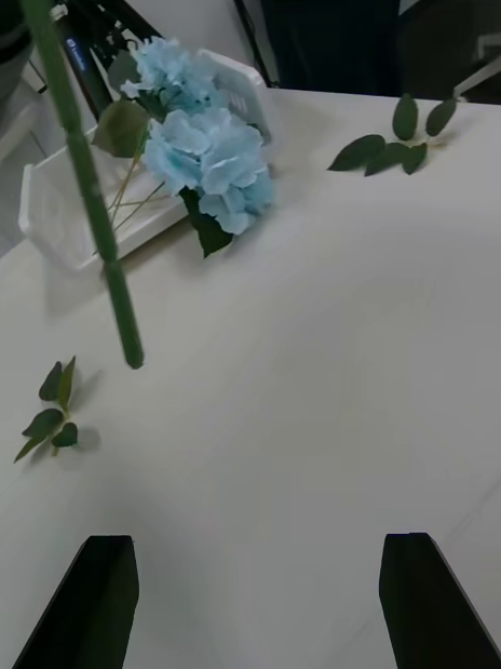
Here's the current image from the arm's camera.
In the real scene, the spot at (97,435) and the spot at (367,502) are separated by 27.4 centimetres, point to point.
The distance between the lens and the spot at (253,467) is 33.2 centimetres.
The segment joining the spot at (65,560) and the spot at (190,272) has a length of 33.3 centimetres.
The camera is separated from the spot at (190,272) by 53.3 centimetres.
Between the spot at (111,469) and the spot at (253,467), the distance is 14.5 centimetres.
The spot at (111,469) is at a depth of 39.1 centimetres.
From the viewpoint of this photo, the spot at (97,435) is 42.6 centimetres away.
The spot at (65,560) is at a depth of 35.2 centimetres.
